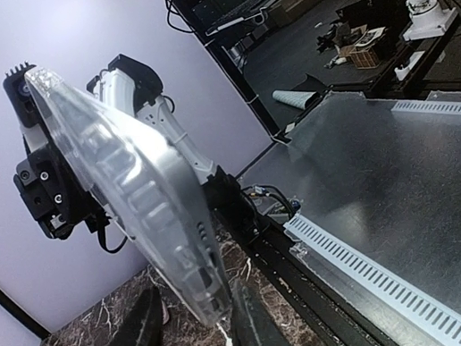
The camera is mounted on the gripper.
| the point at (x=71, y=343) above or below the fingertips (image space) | Below. |
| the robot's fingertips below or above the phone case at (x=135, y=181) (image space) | Below. |
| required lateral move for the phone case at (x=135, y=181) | Left. |
